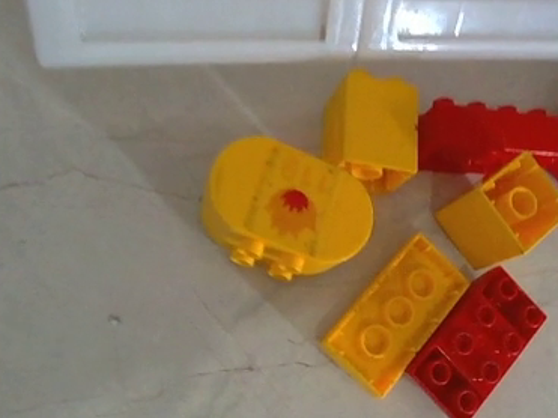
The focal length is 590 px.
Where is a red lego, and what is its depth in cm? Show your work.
Position in the image: (494, 321)
Endpoints: (433, 400), (519, 290)
Apparent span = √((519 - 433)² + (400 - 290)²) = 140 px
Actual span ≈ 5.9 cm
Depth = focal length · actual span / apparent span = 590 · 5.9 / 140 = 24.9 cm
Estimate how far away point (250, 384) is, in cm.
22.8
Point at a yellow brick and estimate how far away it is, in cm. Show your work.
Position in the image: (376, 339)
Endpoints: (368, 289), (426, 339)
Apparent span = √((426 - 368)² + (339 - 289)²) = 77 px
Actual span ≈ 3.1 cm
Depth = focal length · actual span / apparent span = 590 · 3.1 / 77 = 23.8 cm
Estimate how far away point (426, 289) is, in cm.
24.8
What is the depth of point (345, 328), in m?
0.235
